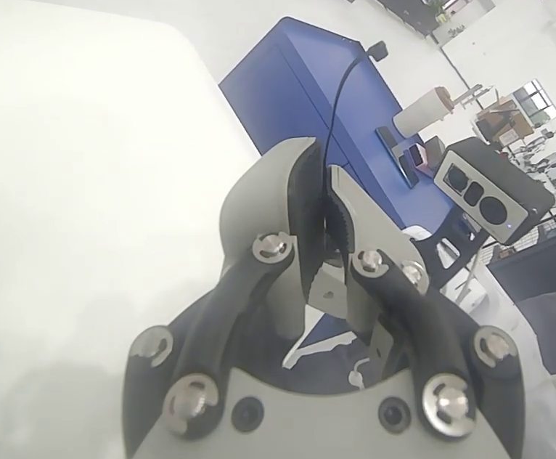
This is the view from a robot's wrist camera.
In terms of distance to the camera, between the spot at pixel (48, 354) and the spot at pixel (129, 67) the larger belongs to the spot at pixel (129, 67).
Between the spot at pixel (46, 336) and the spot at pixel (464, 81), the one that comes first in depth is the spot at pixel (46, 336).
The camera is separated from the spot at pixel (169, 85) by 56.5 cm.
